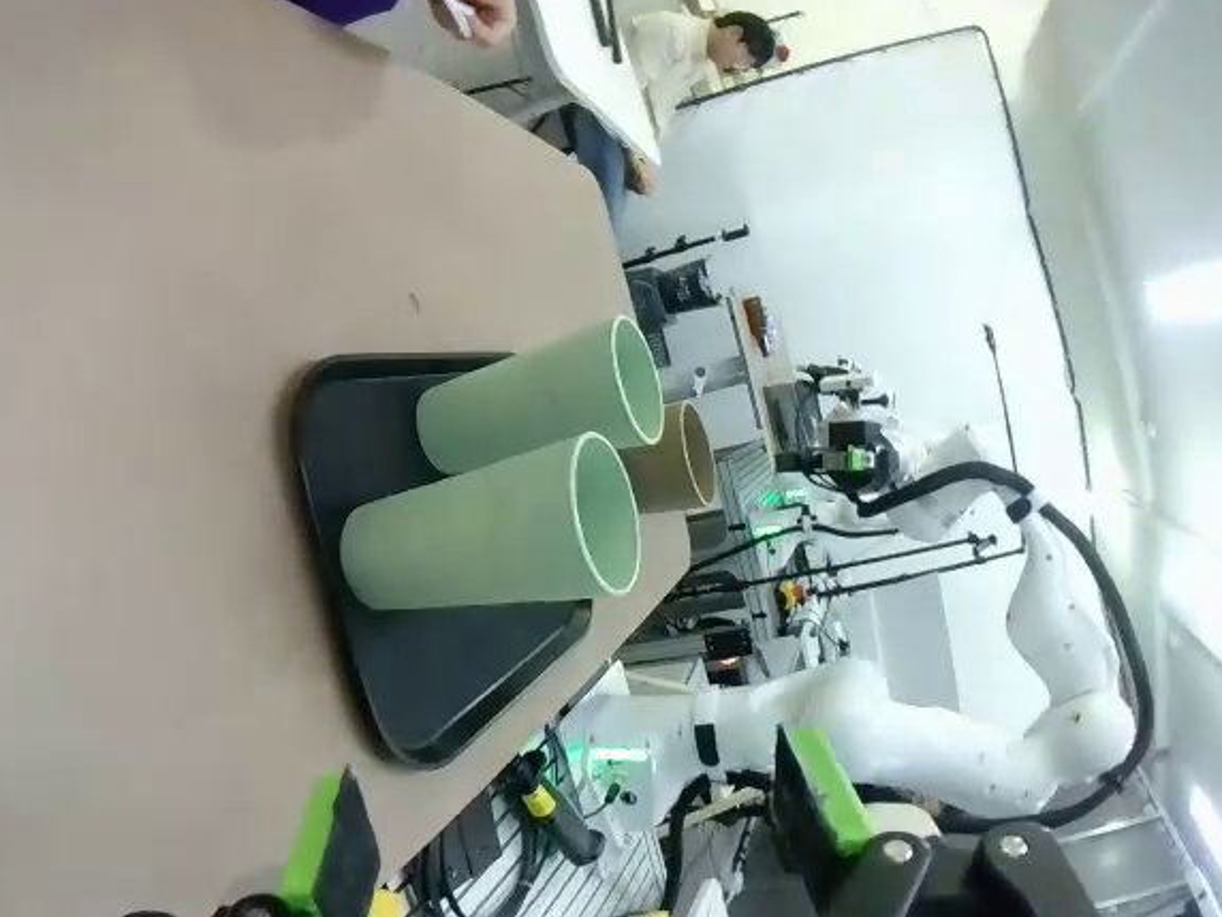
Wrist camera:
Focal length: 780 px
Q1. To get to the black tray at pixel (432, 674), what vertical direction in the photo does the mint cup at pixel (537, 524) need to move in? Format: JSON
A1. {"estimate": "down"}

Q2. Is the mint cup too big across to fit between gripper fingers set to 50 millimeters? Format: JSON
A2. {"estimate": true}

